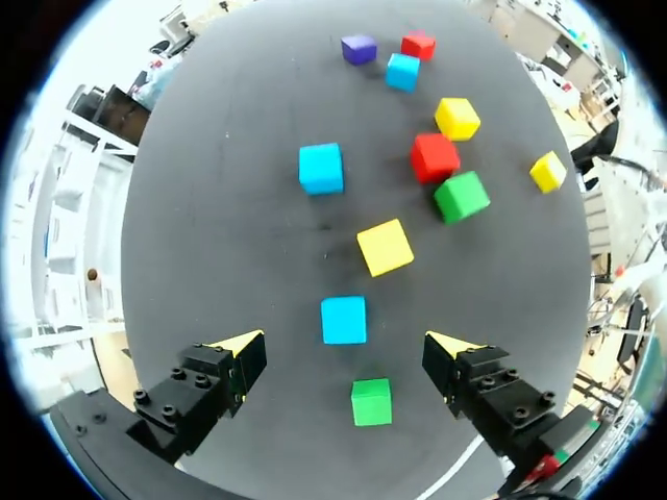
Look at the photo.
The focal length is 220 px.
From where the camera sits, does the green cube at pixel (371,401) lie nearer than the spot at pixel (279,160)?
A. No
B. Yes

B

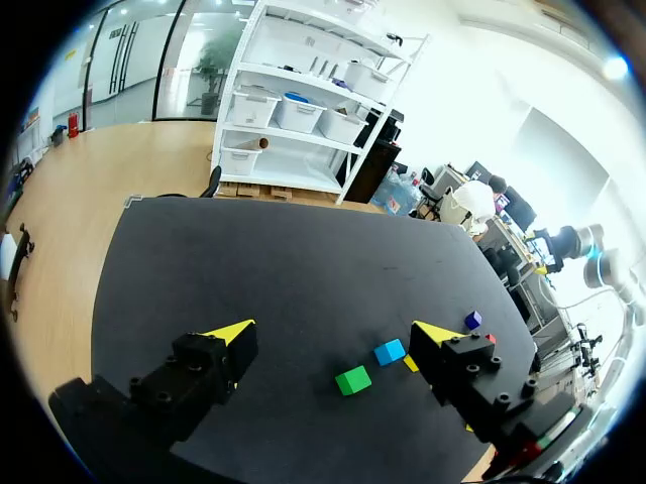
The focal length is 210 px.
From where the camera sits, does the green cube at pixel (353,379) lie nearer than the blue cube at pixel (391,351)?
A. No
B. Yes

B

